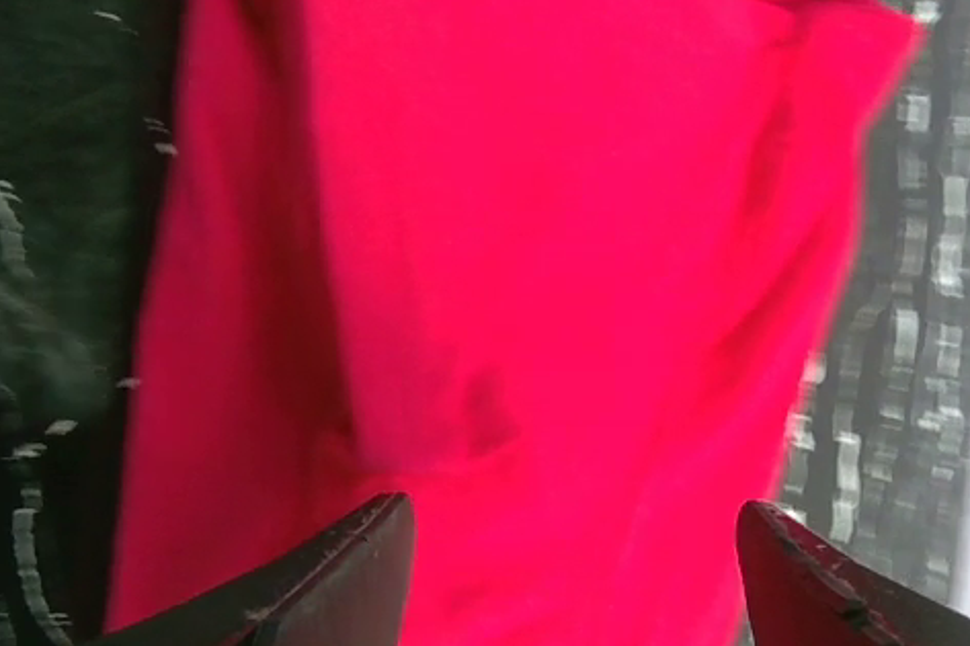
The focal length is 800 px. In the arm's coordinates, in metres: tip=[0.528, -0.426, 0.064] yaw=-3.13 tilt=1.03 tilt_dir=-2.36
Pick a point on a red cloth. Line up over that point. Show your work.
Red cloth: pixel (507, 238)
Going straight down, the gripper lands at: (447, 479)
Offset right in the picture ≈ 0.019 m
Offset up in the picture ≈ 0.050 m
Picture right, in the arm's axes = (cos(yaw), sin(yaw)) = (cos(-3.13), sin(-3.13)) = (-1.000, -0.012)
Picture up, in the arm's axes = (-sin(yaw), cos(yaw)) = (0.012, -1.000)
Move = offset right · picture right + offset up · picture up = 0.019 · (-1.000, -0.012) + 0.050 · (0.012, -1.000) = (-0.018, -0.050) m
Target = tip + move = (0.528, -0.426) + (-0.018, -0.050) = (0.510, -0.476) m
Length of the move = √((-0.018)² + (-0.050)²) = 0.053 m
Lined up to begin with (within 0.02 m)? 0.053 ≥ 0.02, so no
